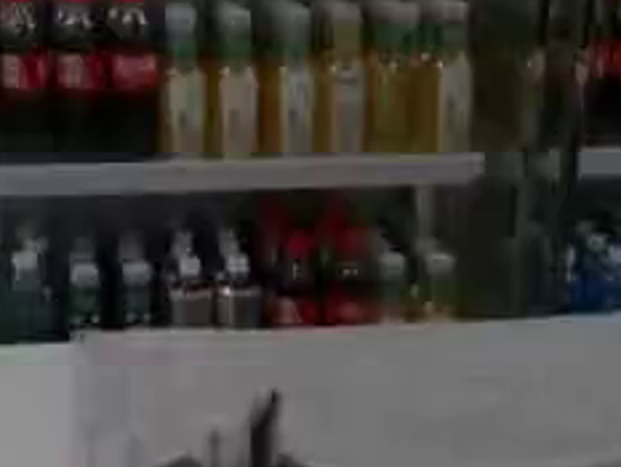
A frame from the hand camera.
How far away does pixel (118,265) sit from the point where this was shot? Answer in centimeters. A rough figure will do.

Roughly 123 cm.

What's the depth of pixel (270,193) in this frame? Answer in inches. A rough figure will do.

Around 55 in.

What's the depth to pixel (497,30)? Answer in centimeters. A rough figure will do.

Approximately 119 cm.

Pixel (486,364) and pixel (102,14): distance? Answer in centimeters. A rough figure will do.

~85 cm

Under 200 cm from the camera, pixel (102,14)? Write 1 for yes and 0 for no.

1

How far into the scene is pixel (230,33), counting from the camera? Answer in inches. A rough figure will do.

Looks like 45 in.

